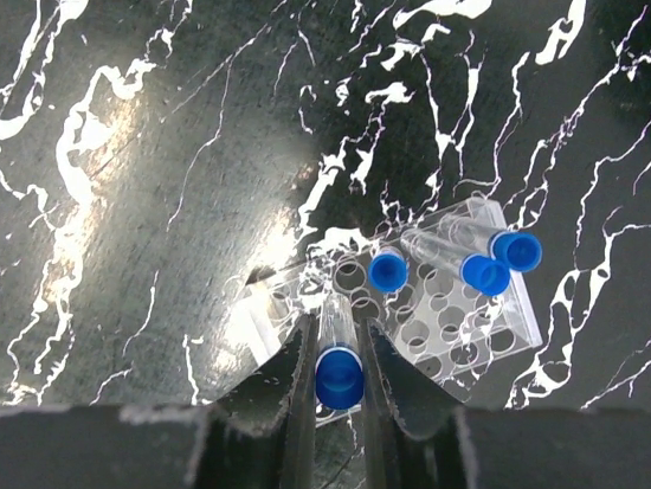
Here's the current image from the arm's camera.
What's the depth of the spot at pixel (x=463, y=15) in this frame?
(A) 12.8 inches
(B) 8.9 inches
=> B
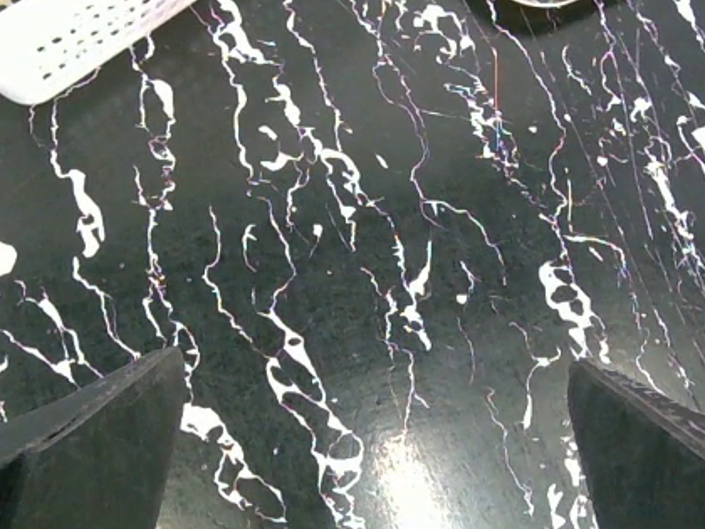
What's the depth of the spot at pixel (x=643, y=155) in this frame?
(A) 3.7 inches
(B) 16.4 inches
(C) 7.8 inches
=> B
